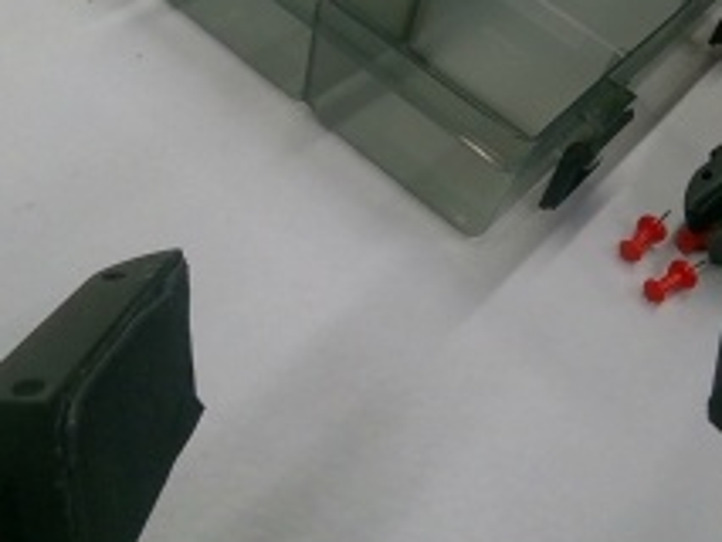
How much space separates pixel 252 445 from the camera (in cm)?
16.0

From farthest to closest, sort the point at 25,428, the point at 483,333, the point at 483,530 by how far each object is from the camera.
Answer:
the point at 483,333, the point at 483,530, the point at 25,428

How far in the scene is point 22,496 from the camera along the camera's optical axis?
69 mm

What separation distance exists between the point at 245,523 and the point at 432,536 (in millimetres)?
40

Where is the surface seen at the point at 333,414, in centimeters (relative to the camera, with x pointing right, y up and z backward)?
(-0.6, -3.3, -16.7)

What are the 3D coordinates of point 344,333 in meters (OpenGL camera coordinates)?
(-0.004, -0.015, -0.179)

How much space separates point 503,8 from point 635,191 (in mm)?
68

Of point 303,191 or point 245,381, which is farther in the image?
point 303,191

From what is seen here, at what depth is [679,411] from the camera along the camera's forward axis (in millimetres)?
184

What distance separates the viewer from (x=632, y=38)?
23.1cm

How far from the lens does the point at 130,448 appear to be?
3.25 inches

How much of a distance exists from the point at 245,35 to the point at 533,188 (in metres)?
0.093

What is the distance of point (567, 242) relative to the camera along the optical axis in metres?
0.207

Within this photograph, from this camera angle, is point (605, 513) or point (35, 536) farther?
point (605, 513)

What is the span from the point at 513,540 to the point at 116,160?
0.136 meters

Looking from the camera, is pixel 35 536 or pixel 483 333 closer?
pixel 35 536

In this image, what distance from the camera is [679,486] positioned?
17.2cm

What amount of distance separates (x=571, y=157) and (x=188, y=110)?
10.6 centimetres

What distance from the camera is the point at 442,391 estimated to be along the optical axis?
17.5cm

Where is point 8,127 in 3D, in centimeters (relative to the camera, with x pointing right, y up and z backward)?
(-9.2, 3.8, -19.5)

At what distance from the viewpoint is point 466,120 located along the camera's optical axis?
0.554ft

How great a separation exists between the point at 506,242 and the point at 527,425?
53 mm

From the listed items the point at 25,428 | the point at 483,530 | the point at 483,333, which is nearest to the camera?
the point at 25,428
